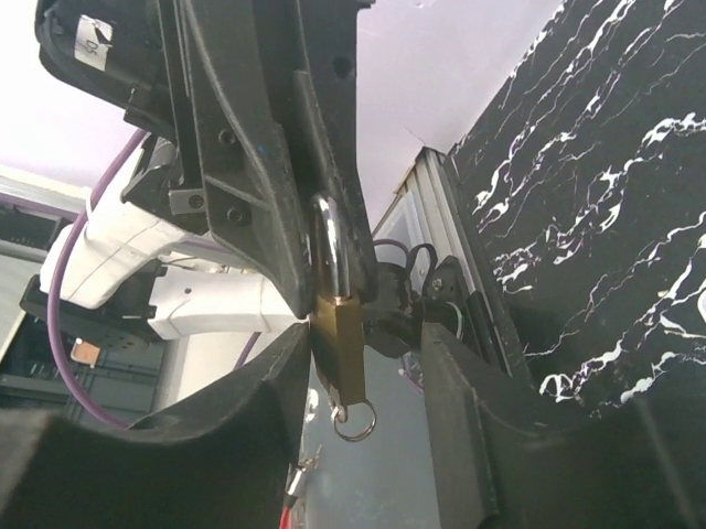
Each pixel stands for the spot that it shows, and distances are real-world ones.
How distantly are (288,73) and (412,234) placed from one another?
0.57m

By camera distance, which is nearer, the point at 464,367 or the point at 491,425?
the point at 491,425

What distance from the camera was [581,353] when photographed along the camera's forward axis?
381mm

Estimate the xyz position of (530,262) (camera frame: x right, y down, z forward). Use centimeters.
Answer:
(17.5, -0.2, 46.5)

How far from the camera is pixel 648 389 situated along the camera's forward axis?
0.32 metres

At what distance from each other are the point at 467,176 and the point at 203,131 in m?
0.49

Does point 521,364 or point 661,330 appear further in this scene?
point 521,364

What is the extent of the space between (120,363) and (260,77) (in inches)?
99.78

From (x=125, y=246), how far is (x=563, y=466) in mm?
390

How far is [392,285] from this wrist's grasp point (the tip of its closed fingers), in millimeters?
334

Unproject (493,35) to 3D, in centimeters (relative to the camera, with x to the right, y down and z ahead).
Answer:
(18.1, -29.4, 60.7)

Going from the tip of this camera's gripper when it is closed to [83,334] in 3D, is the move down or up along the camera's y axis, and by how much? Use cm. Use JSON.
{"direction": "down", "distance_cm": 4.7}

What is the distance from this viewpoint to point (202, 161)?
0.18 metres

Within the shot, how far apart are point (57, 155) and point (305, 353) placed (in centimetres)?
71.6

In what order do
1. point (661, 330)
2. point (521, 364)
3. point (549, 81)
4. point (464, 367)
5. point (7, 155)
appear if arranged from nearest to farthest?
point (464, 367) < point (661, 330) < point (521, 364) < point (549, 81) < point (7, 155)

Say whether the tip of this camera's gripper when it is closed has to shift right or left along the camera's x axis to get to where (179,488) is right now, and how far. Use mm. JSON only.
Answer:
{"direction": "left", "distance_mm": 17}

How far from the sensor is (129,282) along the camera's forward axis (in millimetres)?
472

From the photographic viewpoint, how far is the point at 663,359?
318mm

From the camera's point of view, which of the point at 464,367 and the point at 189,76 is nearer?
the point at 464,367

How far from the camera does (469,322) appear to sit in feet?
1.71

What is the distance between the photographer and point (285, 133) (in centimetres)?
15.6

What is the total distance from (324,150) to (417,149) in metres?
0.61

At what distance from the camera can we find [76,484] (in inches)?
1.47

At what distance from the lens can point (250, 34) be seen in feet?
0.51

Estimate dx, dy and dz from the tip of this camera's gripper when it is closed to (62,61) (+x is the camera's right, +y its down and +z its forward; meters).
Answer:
(-0.138, -0.117, 0.085)

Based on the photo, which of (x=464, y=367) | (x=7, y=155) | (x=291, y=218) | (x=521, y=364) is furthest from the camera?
(x=7, y=155)

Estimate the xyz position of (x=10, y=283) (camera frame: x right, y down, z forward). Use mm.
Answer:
(-1887, 107, 2689)
